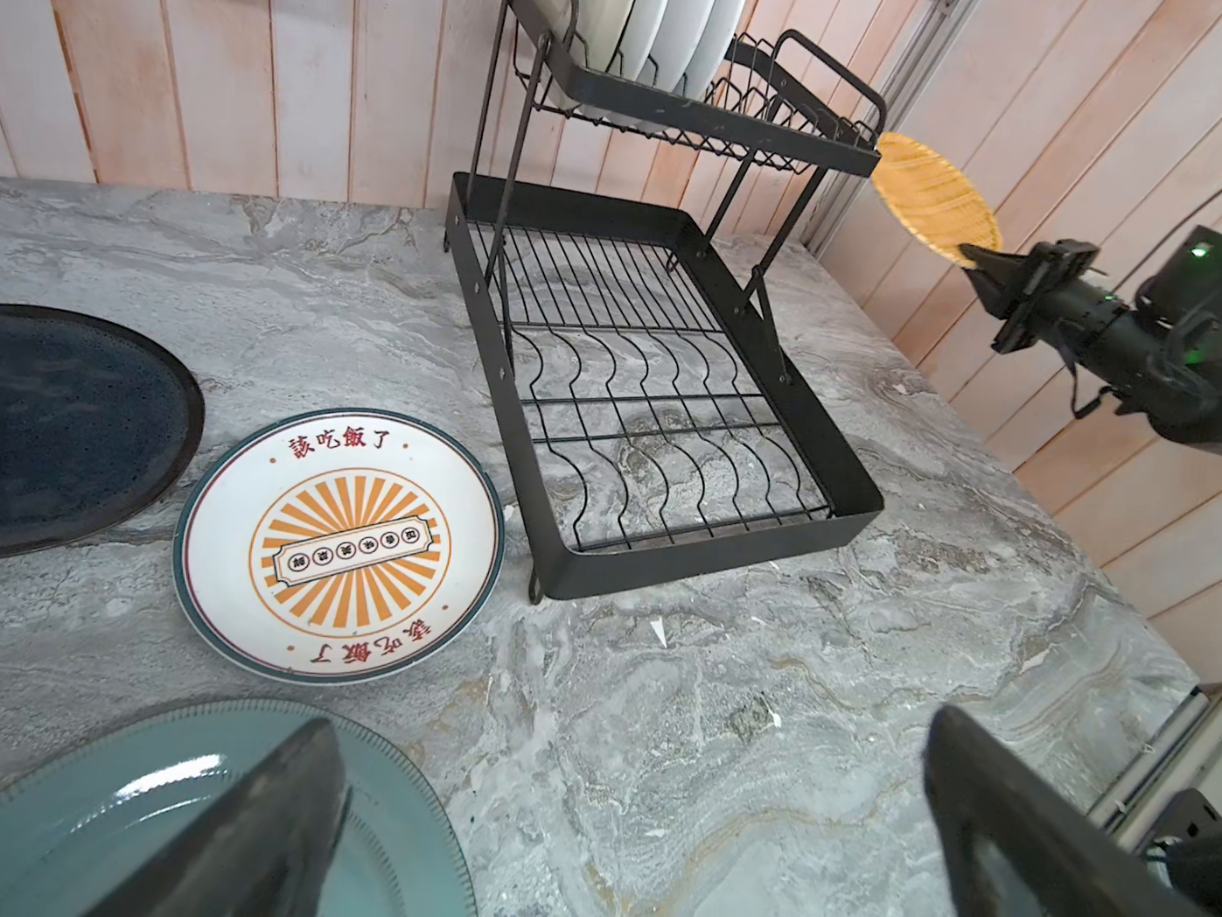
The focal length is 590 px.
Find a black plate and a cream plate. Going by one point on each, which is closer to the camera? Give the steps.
Black plate: at (4, 426), depth ~ 33.2 cm
Cream plate: at (343, 521), depth ~ 37.4 cm
Comparison: 33.2 < 37.4
Answer: black plate
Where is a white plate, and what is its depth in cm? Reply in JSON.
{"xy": [704, 51], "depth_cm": 35.4}
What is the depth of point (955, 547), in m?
0.58
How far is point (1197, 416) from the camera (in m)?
0.41
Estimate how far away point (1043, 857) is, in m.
0.07
